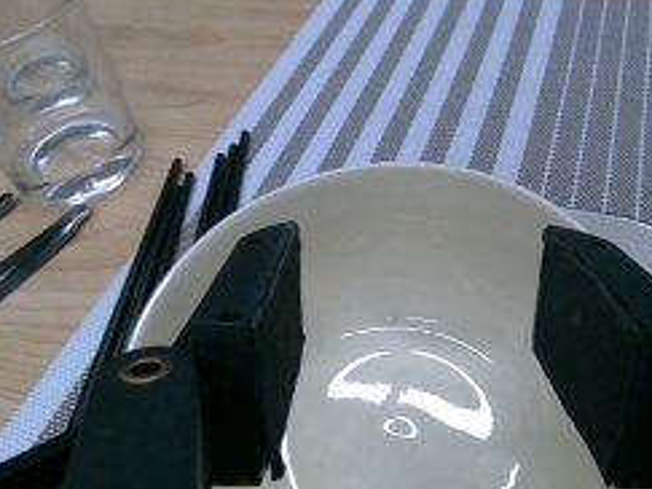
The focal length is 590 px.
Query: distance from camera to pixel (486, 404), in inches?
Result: 7.4 in
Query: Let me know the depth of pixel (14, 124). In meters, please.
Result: 0.253 m
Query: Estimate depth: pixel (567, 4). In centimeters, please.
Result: 34.0 cm
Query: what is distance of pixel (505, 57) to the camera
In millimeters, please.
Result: 314 mm
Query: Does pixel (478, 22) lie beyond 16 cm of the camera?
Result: Yep
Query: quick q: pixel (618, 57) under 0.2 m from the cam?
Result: Nope
